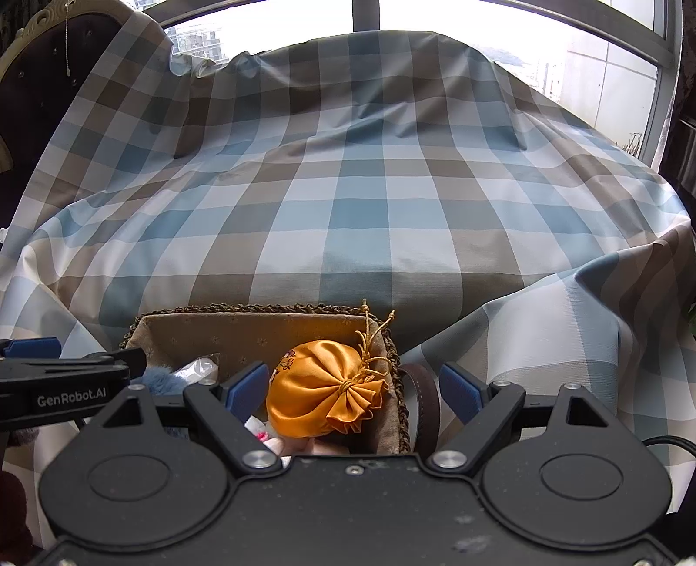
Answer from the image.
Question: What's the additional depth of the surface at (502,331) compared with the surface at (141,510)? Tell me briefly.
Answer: My estimate is 165 millimeters.

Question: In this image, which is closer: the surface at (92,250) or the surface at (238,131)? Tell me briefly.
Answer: The surface at (92,250), it seems.

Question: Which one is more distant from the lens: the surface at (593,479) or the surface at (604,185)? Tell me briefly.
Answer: The surface at (604,185) lies farther out.

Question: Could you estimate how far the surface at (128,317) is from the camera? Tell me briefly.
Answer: It's 273 millimeters away.

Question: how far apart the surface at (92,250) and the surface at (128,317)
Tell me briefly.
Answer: Straight line: 166 millimeters.

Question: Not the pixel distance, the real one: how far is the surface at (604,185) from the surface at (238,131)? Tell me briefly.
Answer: Looks like 662 millimeters.

